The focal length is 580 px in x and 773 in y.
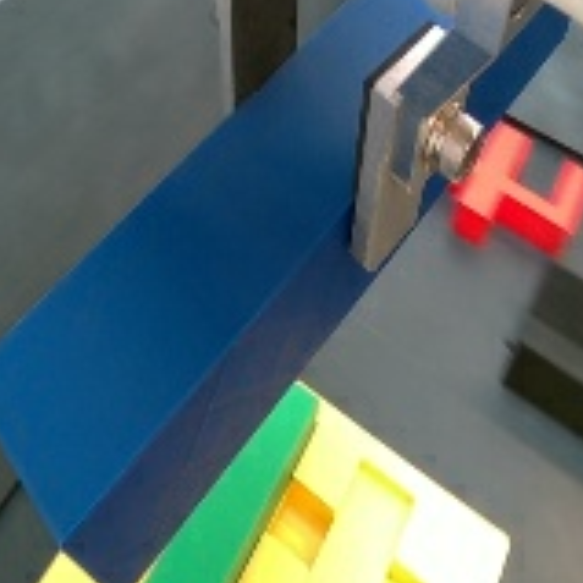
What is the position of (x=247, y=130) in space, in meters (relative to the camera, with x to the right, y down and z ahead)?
(-0.012, -0.034, 0.158)

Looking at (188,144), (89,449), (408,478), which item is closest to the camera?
(89,449)

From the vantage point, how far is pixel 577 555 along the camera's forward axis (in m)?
0.412

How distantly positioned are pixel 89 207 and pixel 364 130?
1.213 feet

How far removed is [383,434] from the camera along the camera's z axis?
45.0 centimetres

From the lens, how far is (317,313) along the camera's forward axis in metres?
0.160

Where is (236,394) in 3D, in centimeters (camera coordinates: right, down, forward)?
(-1.4, 1.9, 14.3)

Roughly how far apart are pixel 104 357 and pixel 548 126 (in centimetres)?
57.8

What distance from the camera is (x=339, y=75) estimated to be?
169 mm

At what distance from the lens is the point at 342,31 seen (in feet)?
0.579

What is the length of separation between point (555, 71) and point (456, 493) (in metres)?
0.354

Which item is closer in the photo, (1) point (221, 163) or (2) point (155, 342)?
(2) point (155, 342)

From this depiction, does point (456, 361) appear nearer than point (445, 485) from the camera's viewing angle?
No

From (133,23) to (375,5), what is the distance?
1.162 ft

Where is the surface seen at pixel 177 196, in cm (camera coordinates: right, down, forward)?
(-2.9, -1.9, 14.8)

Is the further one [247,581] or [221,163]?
[247,581]

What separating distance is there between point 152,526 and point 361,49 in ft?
0.386

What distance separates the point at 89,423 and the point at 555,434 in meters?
0.421

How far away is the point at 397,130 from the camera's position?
12.1cm

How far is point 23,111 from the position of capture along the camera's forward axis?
420 millimetres

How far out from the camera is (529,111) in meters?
0.603

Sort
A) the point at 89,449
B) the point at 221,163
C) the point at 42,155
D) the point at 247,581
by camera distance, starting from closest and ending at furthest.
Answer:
the point at 89,449
the point at 221,163
the point at 247,581
the point at 42,155

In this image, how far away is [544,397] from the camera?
45.3 cm
